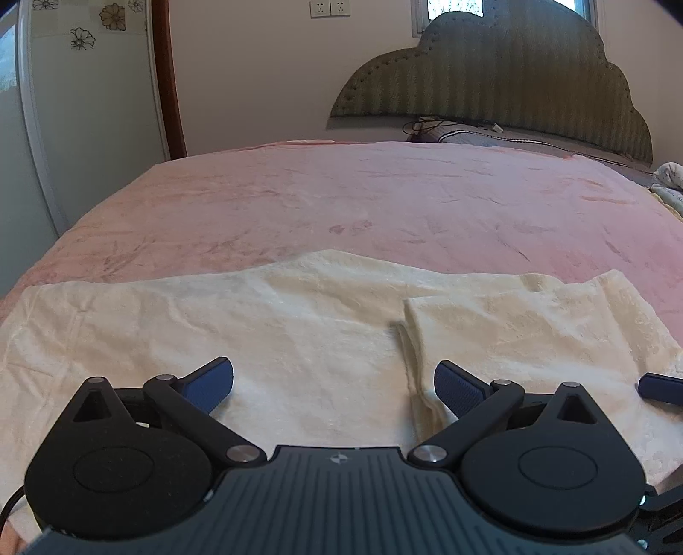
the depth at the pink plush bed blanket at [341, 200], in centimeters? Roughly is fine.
I'd estimate 40 cm.
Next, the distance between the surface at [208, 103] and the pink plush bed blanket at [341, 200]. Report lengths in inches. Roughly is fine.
The distance is about 50 in.
